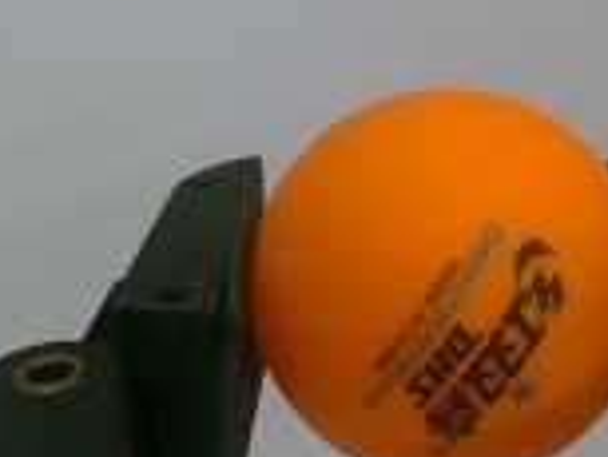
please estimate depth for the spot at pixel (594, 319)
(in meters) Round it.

0.08

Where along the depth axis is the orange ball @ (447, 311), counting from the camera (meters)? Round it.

0.08

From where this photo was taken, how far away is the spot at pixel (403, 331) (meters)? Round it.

0.08

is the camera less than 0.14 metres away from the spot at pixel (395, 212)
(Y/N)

Y.

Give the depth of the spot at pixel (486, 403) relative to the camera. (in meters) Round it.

0.08

